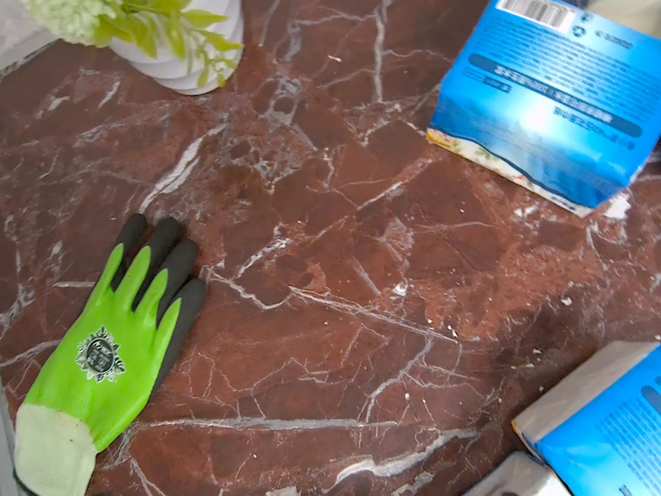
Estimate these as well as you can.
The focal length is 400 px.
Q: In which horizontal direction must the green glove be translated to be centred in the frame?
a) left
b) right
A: b) right
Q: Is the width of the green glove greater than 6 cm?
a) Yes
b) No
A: a) Yes
